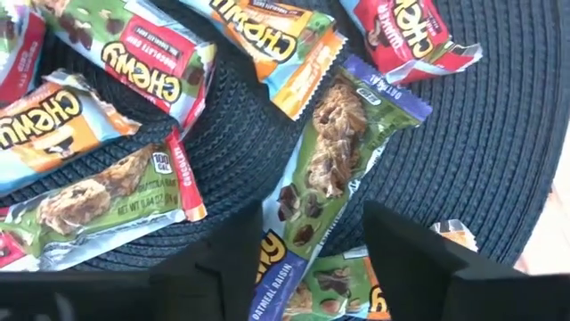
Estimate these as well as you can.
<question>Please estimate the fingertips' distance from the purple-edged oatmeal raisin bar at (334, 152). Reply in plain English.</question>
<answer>The Euclidean distance from the gripper fingertips to the purple-edged oatmeal raisin bar at (334, 152) is 2.4 cm.</answer>
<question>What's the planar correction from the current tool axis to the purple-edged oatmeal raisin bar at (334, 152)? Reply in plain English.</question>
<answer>The alignment correction needed for the purple-edged oatmeal raisin bar at (334, 152) in the tool frame is 0.8 cm to the right and 2.1 cm up.</answer>
